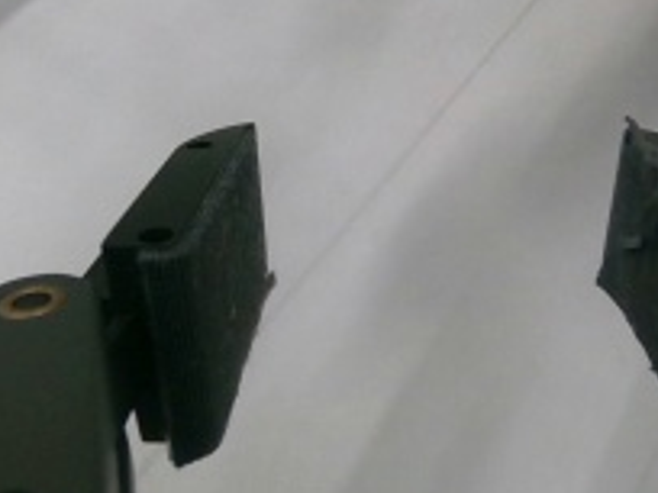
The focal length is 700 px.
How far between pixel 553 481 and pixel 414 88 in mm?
119

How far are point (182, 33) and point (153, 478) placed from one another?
5.55 inches

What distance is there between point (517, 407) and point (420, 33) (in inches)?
4.87

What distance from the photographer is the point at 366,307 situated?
0.570 feet

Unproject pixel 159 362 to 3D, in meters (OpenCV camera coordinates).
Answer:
(-0.019, 0.013, 0.080)

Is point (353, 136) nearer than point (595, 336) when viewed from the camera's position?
No

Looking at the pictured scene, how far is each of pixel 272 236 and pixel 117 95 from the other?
73 mm

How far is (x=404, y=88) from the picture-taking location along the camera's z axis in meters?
0.210

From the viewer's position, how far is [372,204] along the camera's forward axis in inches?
7.45

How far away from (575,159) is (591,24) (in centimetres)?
5.5

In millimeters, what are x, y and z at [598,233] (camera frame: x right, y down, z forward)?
(70, -3, 177)

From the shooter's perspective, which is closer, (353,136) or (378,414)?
(378,414)

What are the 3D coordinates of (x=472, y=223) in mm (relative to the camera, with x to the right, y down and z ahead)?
(38, -6, 183)

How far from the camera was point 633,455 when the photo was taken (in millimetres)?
148

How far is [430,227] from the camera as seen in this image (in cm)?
18.4

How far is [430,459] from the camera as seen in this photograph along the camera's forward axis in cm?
15.3

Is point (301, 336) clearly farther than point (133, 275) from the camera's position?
Yes

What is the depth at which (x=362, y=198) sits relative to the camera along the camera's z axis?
191 millimetres

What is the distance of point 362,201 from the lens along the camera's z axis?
19.0cm

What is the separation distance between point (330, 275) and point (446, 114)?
2.43 inches

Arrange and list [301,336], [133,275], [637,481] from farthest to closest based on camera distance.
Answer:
[301,336], [637,481], [133,275]

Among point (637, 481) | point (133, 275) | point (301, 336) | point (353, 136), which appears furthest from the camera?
point (353, 136)

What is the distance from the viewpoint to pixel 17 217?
7.87 inches
